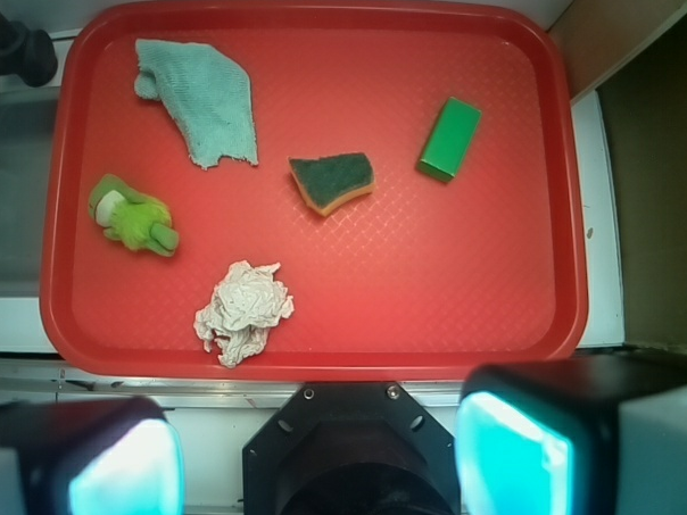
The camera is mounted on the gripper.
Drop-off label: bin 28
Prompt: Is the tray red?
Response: Yes, the tray is red.

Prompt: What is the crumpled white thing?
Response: It looks like a crumpled piece of paper.

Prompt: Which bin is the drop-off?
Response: Bin 28

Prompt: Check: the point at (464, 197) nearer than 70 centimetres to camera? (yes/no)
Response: yes

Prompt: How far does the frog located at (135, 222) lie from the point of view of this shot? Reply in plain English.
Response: Roughly 24.5 centimetres from the viewpoint.

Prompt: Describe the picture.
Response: A red tray holds a teal cloth, a green plush toy, a cut sponge, a green block and a crumpled white wad, with dark gripper parts at the bottom edge.

